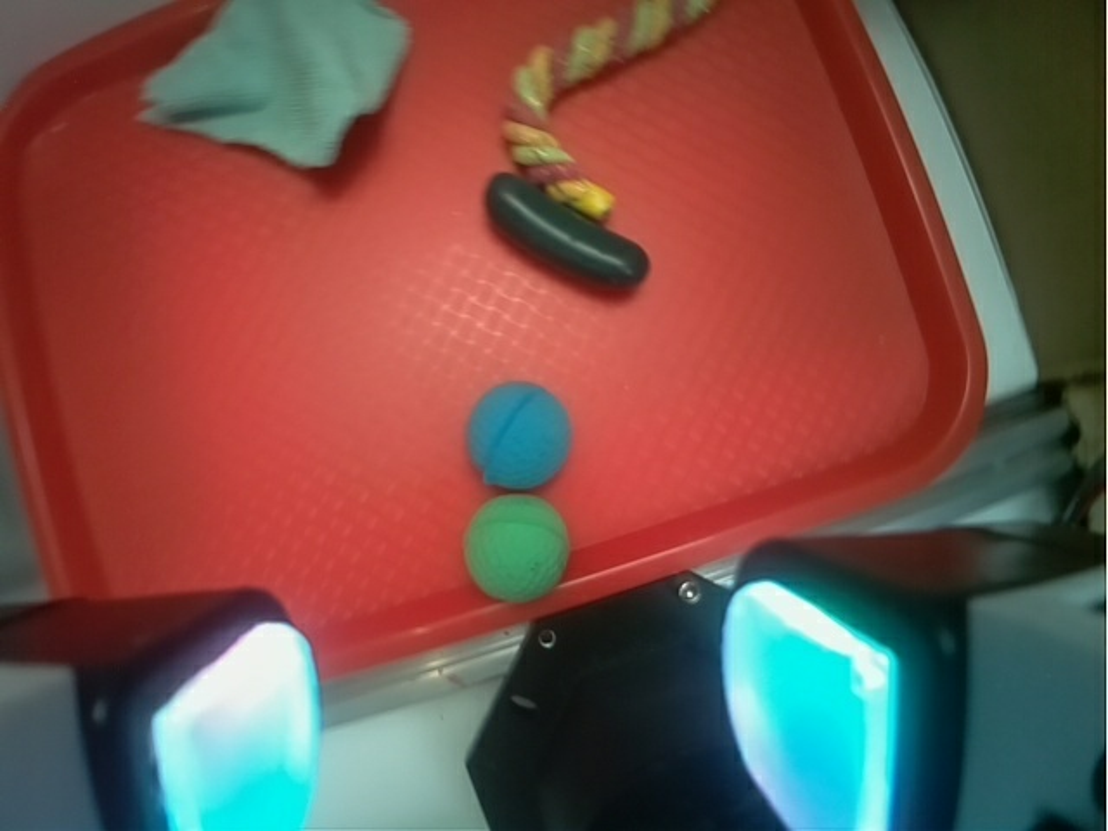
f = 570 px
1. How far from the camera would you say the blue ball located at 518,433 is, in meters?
roughly 0.206 meters
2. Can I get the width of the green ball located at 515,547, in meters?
roughly 0.038 meters
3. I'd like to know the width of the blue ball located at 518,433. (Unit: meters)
roughly 0.038 meters
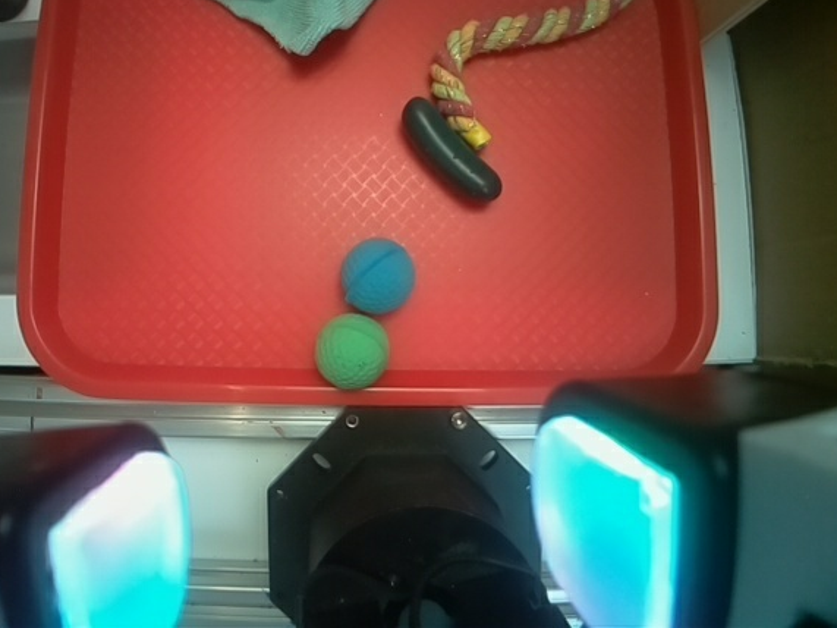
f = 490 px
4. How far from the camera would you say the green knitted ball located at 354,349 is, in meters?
roughly 0.245 meters
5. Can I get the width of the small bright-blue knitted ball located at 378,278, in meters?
roughly 0.039 meters
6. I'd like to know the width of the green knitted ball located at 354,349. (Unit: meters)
roughly 0.038 meters
